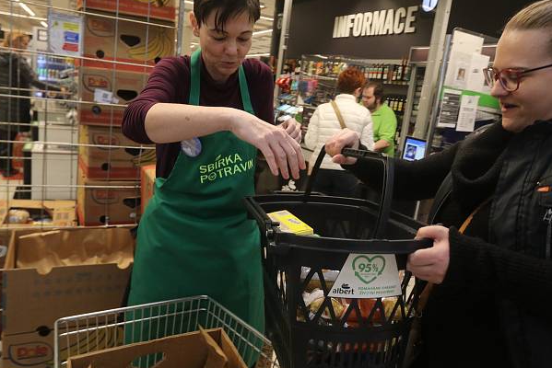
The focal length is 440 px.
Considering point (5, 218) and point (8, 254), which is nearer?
point (8, 254)

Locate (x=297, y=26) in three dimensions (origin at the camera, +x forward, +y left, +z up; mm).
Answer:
(11978, -589, 4292)

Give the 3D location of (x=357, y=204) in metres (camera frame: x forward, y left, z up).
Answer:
(1.13, -0.21, -0.05)

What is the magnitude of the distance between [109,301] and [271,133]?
1.59 m

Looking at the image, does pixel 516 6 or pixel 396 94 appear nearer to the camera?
pixel 516 6

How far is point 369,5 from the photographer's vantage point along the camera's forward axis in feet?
29.9

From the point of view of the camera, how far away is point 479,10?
257 inches

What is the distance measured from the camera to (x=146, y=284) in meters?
1.47

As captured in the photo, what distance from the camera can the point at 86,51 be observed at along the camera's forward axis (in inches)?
97.6

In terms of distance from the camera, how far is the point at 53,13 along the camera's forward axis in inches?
88.6

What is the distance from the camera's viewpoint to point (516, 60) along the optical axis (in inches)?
38.1

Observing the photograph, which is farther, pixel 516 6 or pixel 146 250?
pixel 516 6

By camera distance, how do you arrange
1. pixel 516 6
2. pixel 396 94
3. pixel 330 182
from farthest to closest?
pixel 396 94 → pixel 516 6 → pixel 330 182

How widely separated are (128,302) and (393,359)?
1.05 m

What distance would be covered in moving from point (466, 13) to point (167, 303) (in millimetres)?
7181

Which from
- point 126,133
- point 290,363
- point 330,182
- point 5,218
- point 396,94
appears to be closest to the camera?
point 290,363

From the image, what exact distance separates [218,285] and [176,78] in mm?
682

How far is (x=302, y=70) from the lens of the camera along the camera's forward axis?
6.93m

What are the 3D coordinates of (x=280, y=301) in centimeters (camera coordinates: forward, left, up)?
(83, -1, -22)

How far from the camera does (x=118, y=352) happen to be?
939mm

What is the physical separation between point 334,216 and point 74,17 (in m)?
1.92

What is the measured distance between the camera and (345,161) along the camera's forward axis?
1279 millimetres

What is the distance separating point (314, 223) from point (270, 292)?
28cm
